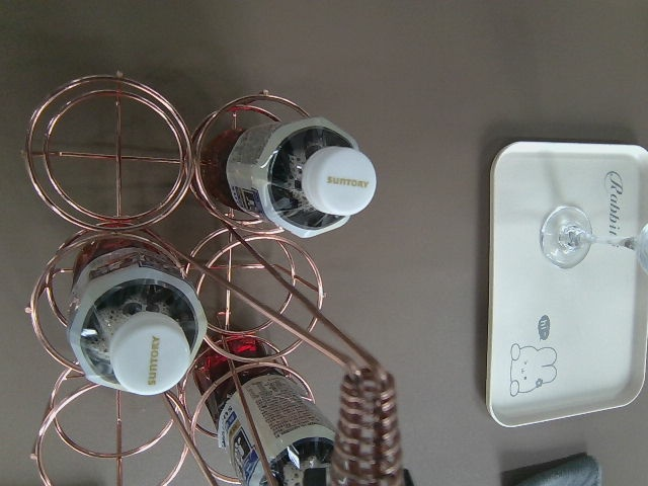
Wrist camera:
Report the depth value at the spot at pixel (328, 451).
roughly 278 mm
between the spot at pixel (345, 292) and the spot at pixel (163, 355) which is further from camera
the spot at pixel (345, 292)
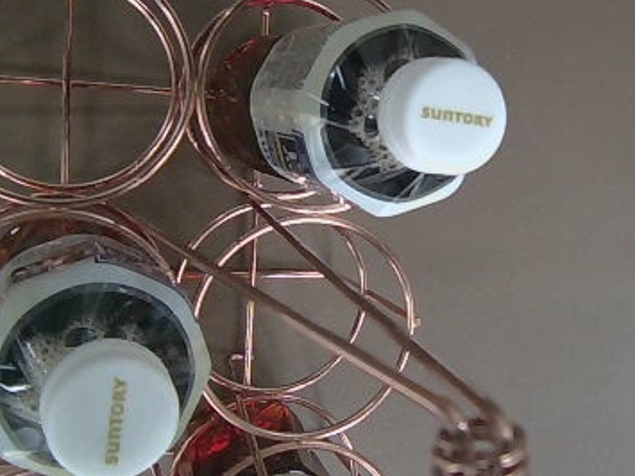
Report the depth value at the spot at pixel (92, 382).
roughly 203 mm
